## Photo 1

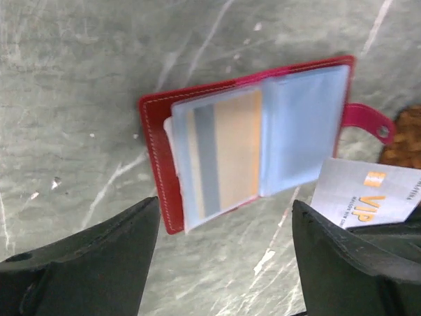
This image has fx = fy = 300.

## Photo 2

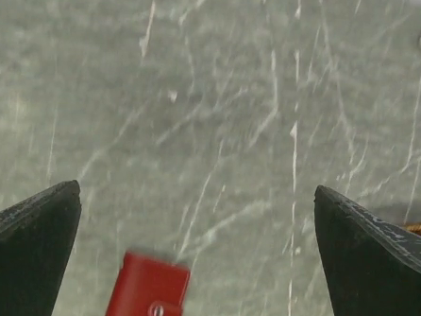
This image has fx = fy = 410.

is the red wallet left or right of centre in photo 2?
Left.
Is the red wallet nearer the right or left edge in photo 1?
Right.
